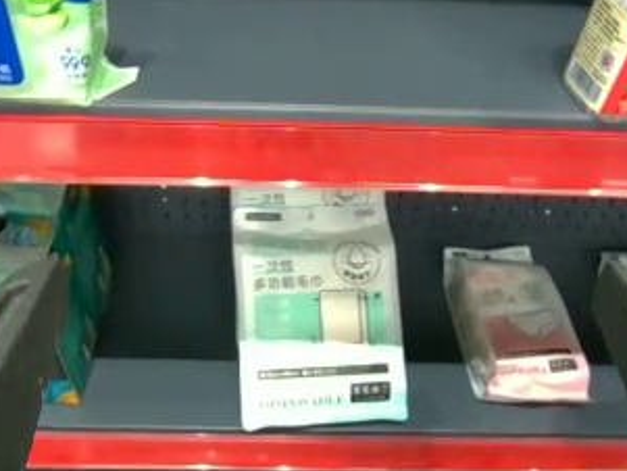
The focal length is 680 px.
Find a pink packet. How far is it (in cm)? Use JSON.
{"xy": [515, 324], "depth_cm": 76.9}
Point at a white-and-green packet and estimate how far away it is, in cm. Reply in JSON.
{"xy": [323, 303], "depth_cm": 71.7}
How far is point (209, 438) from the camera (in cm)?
70.9
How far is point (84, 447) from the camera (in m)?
0.715
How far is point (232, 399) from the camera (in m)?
0.742
